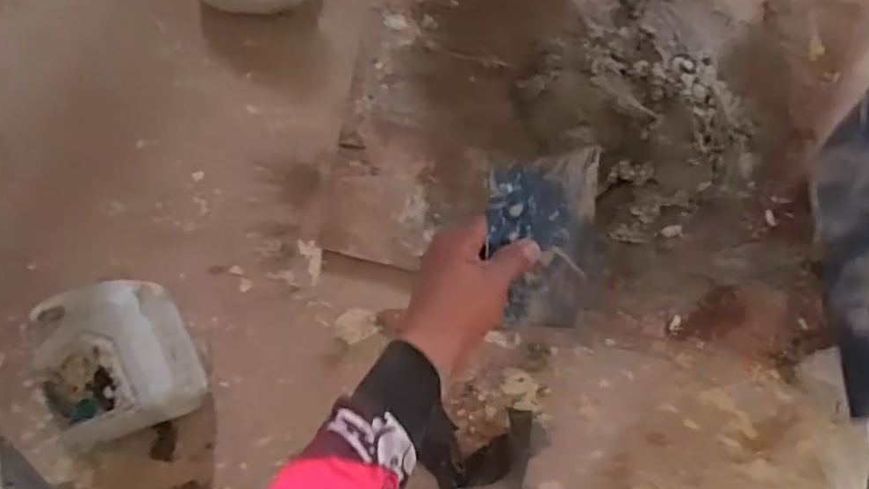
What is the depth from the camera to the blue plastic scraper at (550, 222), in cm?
52.1
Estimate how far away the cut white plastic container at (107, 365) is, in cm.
71.4
